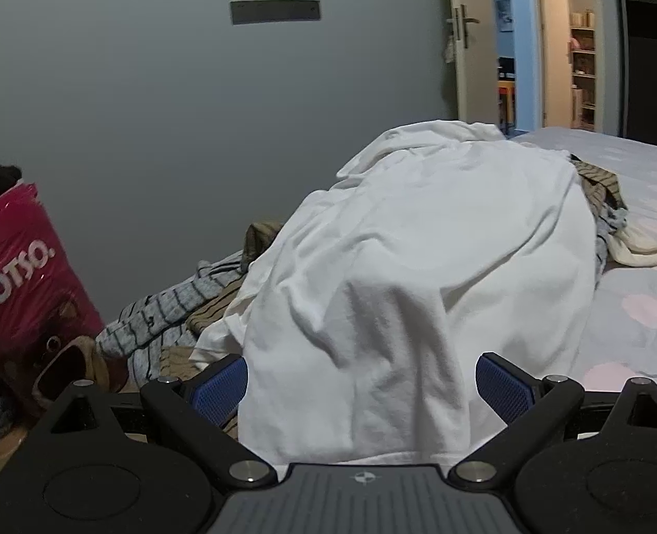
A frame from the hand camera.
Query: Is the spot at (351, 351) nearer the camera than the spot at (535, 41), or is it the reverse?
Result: the spot at (351, 351)
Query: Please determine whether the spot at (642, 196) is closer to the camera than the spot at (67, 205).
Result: yep
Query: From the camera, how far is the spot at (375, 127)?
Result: 1.94 metres
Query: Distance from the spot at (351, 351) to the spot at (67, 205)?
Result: 1.38 metres
